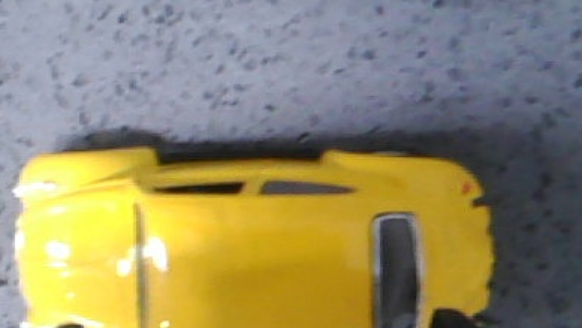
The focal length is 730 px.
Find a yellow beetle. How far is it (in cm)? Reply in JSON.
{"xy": [277, 264], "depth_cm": 13.6}
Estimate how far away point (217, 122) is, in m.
0.17
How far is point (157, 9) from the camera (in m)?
0.17
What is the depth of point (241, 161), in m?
0.17
